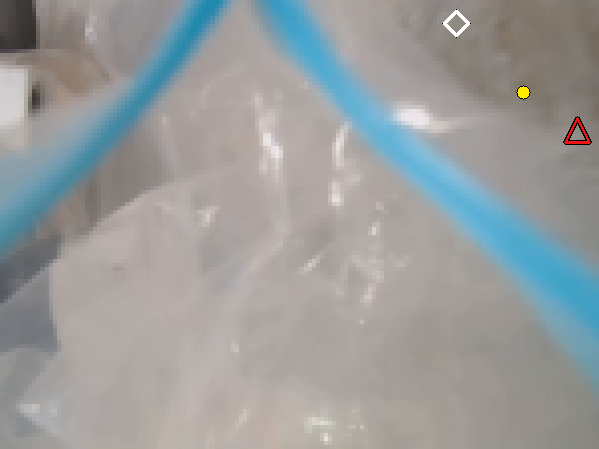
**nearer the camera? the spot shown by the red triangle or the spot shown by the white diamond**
the spot shown by the red triangle

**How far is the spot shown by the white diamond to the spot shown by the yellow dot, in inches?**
1.2 inches

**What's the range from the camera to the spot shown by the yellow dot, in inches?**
5.8 inches

